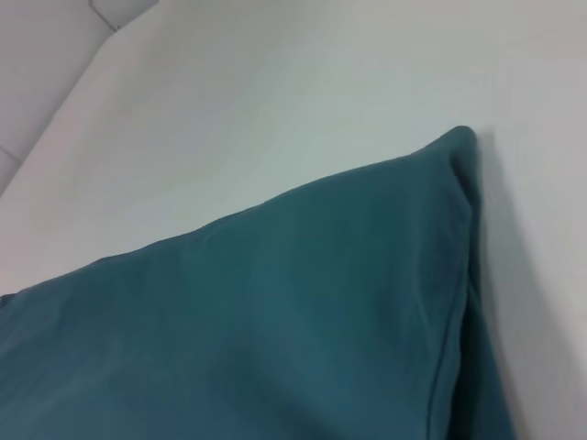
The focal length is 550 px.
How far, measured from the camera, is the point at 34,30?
105.3 cm

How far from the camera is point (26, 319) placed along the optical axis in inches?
20.93

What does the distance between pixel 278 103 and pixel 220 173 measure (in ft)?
0.28

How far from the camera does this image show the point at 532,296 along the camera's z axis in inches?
9.74

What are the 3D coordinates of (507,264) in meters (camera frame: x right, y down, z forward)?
(0.099, 0.020, 0.265)

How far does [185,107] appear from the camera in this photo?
66.0 centimetres

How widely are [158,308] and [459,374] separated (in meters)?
0.24

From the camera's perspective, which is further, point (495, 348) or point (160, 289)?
point (160, 289)

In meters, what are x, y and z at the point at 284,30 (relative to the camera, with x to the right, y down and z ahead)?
(-0.015, -0.212, 0.618)

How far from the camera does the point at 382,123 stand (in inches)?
15.54

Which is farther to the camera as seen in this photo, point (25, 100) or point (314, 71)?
point (25, 100)

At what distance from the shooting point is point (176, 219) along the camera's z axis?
496 mm

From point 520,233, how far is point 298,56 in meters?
0.35

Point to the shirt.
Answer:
[276, 321]

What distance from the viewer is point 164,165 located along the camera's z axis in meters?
0.59

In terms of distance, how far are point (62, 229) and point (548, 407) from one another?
58.3cm

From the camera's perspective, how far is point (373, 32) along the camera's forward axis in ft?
1.60

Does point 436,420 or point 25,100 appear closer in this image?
point 436,420
